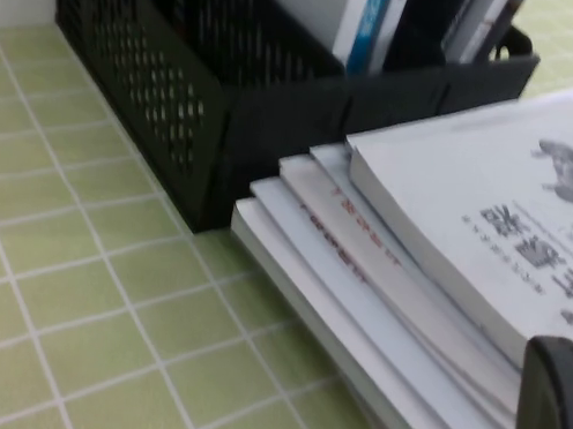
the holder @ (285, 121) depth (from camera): 38.8 cm.
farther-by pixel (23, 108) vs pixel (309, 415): 13.7 cm.
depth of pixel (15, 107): 48.0 cm.
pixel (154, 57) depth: 42.0 cm.
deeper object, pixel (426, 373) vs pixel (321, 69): Pixel (321, 69).
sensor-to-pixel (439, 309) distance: 34.5 cm.
